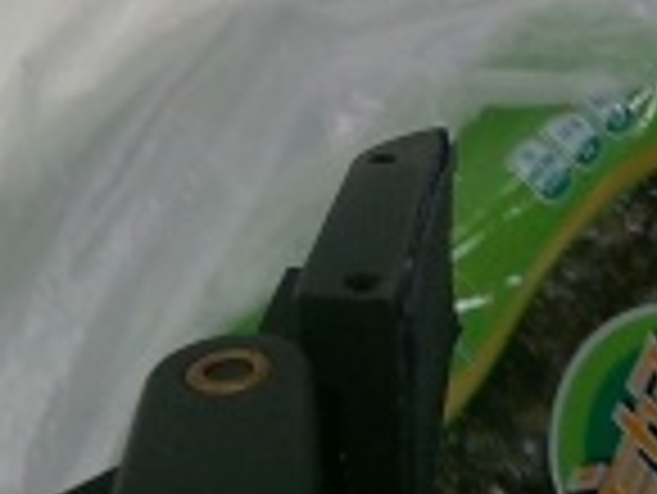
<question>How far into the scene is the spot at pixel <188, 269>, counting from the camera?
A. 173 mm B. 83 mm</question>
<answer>A</answer>
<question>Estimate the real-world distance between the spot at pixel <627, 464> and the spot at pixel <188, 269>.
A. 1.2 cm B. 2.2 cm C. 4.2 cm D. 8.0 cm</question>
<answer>D</answer>
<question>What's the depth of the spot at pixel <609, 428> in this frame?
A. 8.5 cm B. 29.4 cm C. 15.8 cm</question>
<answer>C</answer>
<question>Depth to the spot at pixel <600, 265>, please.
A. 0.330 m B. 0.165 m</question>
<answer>B</answer>
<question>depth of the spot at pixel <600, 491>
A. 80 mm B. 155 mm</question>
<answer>B</answer>
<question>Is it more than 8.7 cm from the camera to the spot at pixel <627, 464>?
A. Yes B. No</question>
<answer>A</answer>
